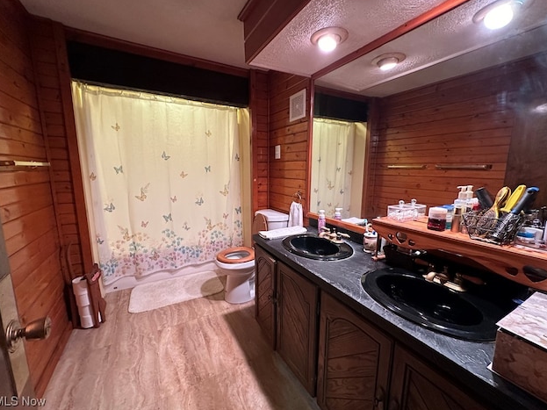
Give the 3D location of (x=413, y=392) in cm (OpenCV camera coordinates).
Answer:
(45, 60, 76)

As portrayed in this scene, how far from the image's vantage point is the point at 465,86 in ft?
3.59

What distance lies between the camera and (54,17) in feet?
5.39

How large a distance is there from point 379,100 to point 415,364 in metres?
1.41

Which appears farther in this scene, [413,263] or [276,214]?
[276,214]

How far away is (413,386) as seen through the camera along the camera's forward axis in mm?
751

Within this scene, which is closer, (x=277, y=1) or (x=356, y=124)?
(x=277, y=1)

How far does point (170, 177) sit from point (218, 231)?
82 cm

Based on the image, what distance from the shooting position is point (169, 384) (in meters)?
1.46

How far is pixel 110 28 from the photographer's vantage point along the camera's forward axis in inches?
69.9

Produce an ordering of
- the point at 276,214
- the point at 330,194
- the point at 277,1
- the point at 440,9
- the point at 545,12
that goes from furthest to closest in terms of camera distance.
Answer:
the point at 276,214 > the point at 330,194 > the point at 277,1 > the point at 440,9 > the point at 545,12

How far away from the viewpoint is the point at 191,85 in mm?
2288

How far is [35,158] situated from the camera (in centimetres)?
160

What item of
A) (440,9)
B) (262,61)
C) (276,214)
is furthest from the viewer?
(276,214)

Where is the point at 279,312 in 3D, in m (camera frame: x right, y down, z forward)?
(0.04, 0.70, 1.53)

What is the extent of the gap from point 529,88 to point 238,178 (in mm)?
2377

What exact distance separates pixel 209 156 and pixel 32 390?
2.25 m

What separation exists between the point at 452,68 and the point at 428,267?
3.20ft

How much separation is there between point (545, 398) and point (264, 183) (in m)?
2.46

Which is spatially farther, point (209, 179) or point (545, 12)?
point (209, 179)

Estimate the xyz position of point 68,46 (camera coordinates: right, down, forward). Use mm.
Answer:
(-1605, -1235, 1799)

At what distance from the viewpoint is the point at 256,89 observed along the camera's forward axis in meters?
2.56

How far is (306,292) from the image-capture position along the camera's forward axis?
122 centimetres
